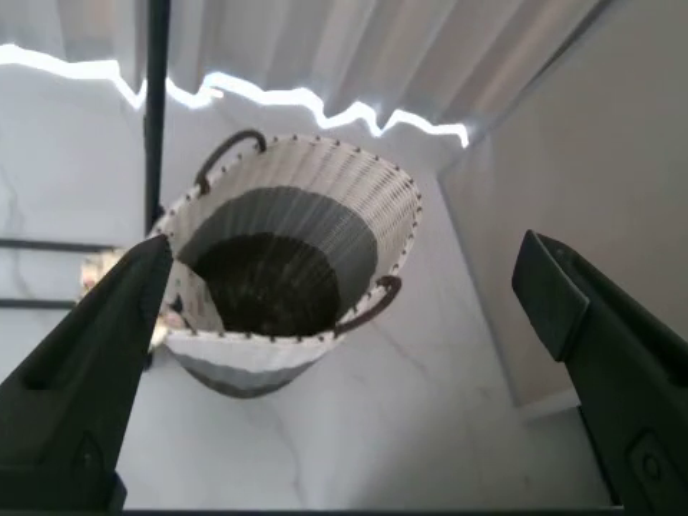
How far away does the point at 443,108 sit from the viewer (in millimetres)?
1529

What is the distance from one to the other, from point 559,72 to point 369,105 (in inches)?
21.51

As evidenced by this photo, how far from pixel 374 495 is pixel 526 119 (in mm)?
1070

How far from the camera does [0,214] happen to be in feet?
3.240

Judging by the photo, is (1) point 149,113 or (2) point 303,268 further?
(2) point 303,268

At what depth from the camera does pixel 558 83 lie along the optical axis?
50.12 inches

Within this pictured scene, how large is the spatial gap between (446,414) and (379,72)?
0.983 meters

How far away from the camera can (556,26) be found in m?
1.244

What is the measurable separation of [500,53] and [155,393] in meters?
1.264

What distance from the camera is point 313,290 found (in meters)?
1.077

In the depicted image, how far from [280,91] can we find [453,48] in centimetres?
52.9

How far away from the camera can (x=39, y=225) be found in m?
1.010

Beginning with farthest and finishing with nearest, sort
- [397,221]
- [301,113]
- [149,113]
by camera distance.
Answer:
[301,113] → [397,221] → [149,113]

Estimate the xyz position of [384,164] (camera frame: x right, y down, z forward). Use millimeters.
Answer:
(75, -174, 868)

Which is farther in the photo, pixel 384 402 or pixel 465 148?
pixel 465 148

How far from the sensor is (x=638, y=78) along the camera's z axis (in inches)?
42.16

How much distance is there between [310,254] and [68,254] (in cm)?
55.2

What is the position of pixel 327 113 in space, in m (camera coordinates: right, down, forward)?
(-0.054, -0.466, 1.498)

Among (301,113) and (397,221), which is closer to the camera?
(397,221)

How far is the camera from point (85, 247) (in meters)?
1.019

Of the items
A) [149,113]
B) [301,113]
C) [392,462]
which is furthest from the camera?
[301,113]

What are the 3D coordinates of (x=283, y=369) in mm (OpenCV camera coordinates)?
(-100, 183, 757)

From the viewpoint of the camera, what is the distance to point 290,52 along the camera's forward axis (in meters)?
1.348
